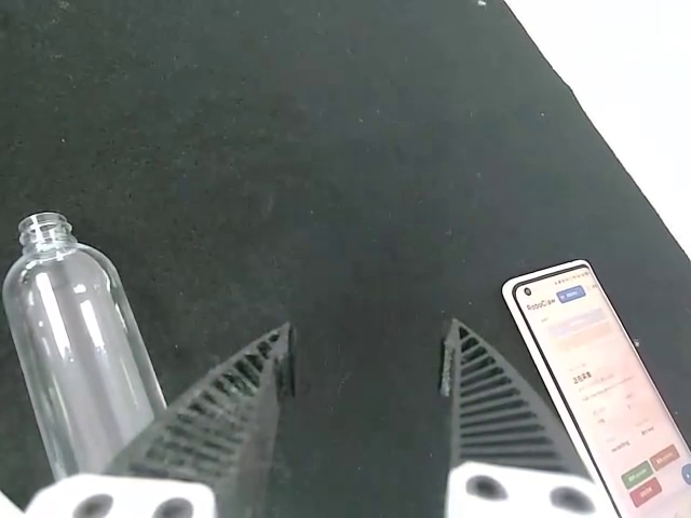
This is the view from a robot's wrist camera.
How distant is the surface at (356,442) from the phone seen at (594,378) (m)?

Estimated: 0.173 m.

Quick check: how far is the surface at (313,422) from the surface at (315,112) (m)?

Roughly 0.178 m in a straight line.

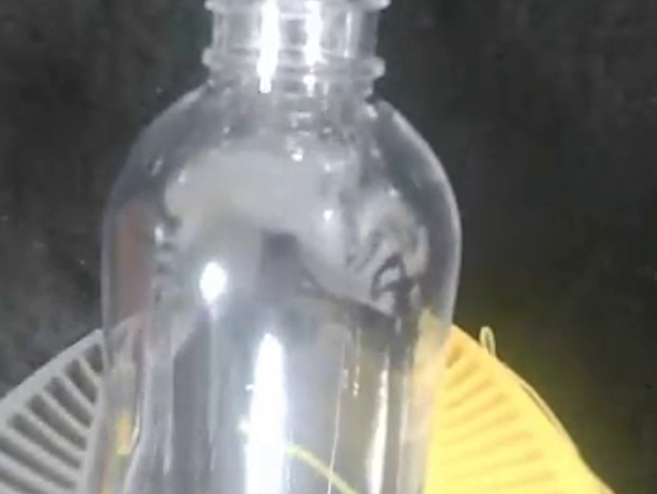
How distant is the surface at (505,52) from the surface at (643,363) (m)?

Estimated: 0.050 m.

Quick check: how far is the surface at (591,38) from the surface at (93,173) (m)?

Roughly 0.071 m in a straight line.

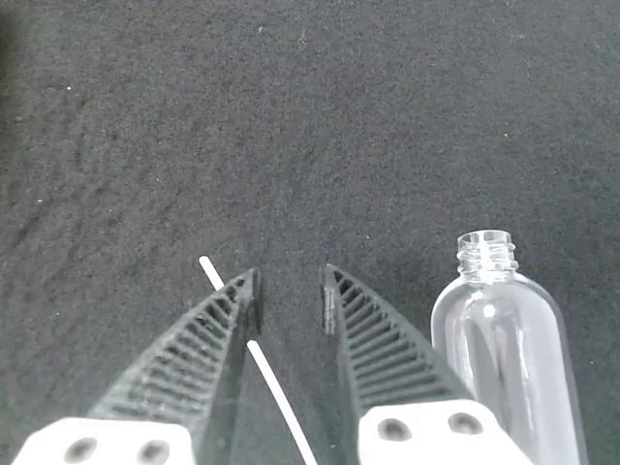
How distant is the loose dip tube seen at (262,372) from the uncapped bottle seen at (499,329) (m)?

Estimated: 0.084 m.

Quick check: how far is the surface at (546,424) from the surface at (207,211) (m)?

Roughly 0.136 m in a straight line.

